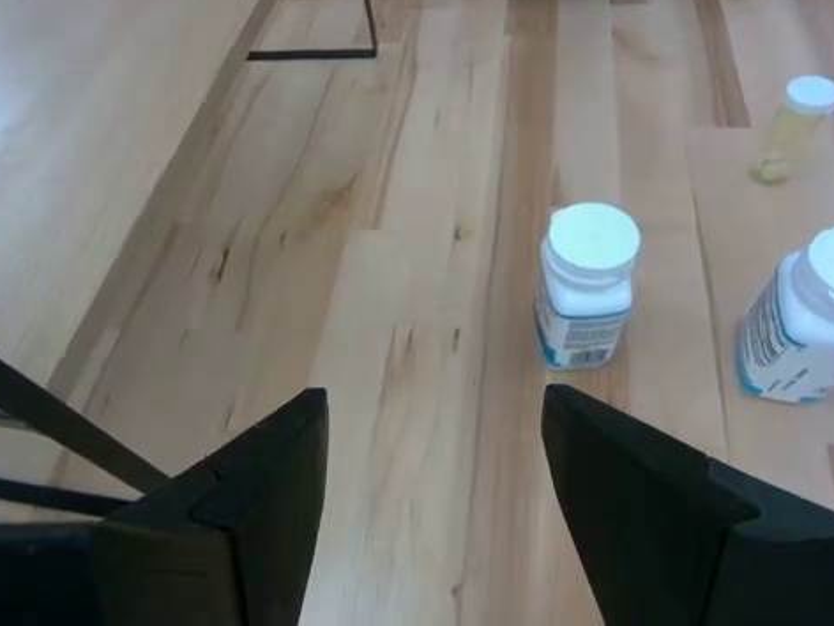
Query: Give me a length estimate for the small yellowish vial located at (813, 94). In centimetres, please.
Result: 6.5 centimetres
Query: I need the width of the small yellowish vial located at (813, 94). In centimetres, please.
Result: 2.4 centimetres
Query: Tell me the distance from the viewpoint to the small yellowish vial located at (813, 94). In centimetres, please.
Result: 31.0 centimetres
